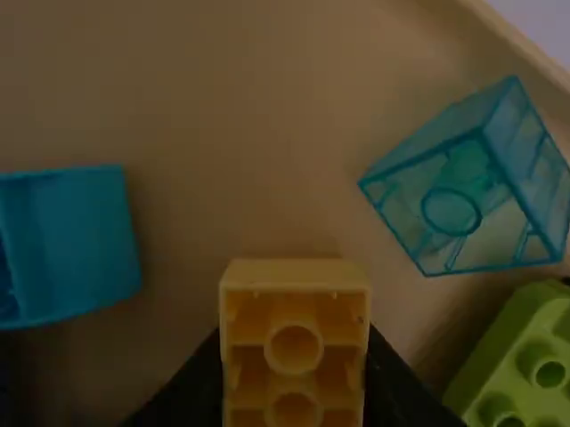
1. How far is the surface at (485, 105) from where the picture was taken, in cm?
7.4 cm
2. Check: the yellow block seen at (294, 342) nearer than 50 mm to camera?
nope
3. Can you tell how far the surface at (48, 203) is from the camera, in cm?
7.1 cm
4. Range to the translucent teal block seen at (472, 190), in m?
0.078 m
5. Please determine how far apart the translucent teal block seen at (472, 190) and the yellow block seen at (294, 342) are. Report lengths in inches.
2.1 in
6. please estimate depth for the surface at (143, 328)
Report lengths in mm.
98 mm
